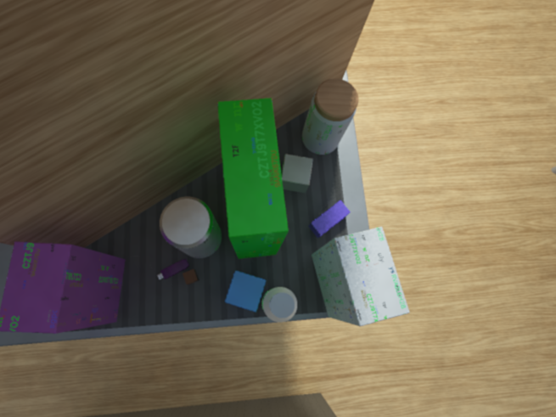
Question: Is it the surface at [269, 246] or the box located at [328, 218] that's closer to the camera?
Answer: the surface at [269, 246]

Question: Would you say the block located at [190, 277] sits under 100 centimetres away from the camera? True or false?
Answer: true

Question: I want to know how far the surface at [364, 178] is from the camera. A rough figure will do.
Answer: about 139 centimetres

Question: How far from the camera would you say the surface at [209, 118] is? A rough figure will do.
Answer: about 43 centimetres

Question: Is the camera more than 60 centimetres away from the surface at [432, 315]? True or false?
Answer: true

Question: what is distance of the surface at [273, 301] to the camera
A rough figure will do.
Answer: about 42 centimetres

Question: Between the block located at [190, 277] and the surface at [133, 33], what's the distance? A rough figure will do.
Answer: about 34 centimetres

